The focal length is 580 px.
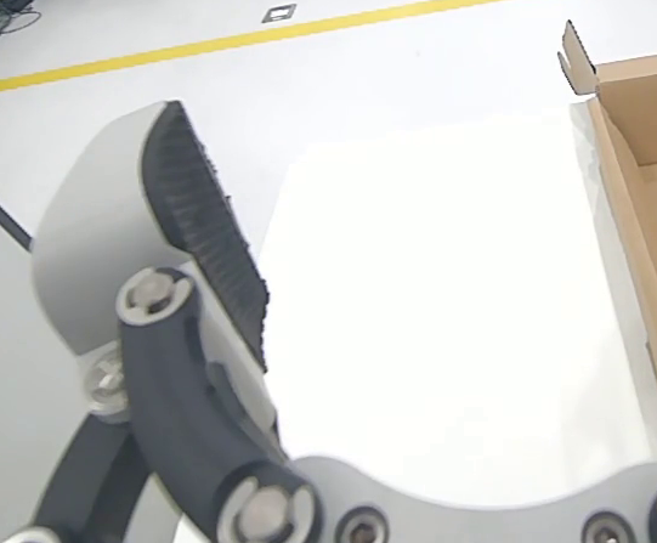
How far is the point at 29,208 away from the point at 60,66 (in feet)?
3.041

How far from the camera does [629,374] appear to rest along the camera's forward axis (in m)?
0.300

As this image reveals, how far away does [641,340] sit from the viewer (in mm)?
303

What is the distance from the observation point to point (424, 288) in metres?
0.378

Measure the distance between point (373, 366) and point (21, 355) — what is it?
0.374 meters

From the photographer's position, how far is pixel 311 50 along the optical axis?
200.6cm

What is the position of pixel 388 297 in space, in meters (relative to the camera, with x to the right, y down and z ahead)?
(0.037, 0.017, 0.383)

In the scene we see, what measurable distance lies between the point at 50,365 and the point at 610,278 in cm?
51.2

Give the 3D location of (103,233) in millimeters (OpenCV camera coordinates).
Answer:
(-33, -6, 99)

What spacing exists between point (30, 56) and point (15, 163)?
0.865 meters

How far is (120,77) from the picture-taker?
232.3 centimetres

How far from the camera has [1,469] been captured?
0.557m

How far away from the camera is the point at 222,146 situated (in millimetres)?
1818

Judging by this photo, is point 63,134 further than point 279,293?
Yes

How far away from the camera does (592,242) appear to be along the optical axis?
0.355 metres

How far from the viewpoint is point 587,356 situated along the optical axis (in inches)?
12.37

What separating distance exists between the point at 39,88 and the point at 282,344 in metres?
2.466

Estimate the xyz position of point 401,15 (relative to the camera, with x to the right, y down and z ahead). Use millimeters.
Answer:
(233, -900, 1960)

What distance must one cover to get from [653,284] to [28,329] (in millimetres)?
548
